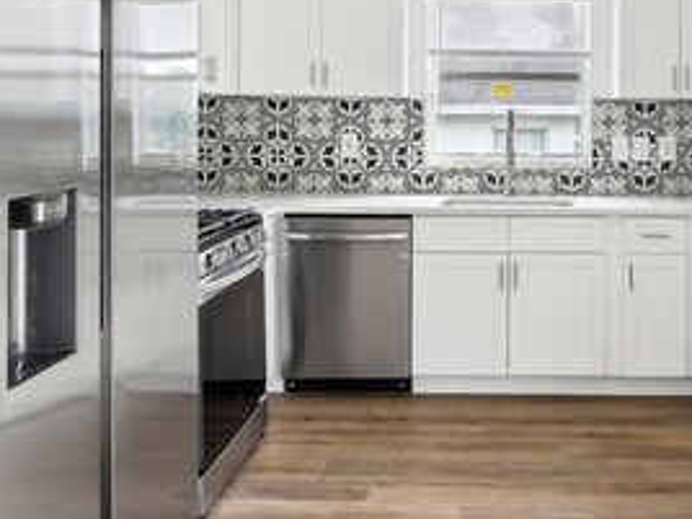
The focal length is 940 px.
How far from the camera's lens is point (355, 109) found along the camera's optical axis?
5190mm

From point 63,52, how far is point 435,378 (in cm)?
317

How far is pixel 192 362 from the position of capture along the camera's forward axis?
251 centimetres

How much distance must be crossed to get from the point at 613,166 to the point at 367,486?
2400mm

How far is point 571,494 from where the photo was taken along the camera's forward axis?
3336mm

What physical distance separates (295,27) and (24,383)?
3.39 metres

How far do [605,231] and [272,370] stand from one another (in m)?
1.71

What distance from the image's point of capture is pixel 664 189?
4.96 metres

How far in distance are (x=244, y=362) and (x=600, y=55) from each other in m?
2.57

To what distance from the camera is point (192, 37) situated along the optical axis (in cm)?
235

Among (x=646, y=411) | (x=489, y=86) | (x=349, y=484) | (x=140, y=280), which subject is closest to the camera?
(x=140, y=280)

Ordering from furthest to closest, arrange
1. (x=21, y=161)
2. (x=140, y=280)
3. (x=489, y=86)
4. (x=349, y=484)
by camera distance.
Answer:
(x=489, y=86) → (x=349, y=484) → (x=140, y=280) → (x=21, y=161)

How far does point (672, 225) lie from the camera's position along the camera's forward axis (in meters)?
4.32

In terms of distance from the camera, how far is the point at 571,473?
11.6ft

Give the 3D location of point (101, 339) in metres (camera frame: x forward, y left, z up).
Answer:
(2.03, 0.48, -0.15)

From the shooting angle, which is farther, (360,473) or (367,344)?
(367,344)

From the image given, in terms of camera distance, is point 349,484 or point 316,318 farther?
point 316,318

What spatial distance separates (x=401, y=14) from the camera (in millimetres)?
4701

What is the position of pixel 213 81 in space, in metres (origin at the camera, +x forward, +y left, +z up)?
(4.61, 0.63, 0.86)

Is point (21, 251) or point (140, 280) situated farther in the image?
point (140, 280)

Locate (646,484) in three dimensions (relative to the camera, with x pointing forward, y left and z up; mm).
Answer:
(3389, -1084, -805)

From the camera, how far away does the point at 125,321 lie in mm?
2092

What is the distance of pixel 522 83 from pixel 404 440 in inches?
83.7
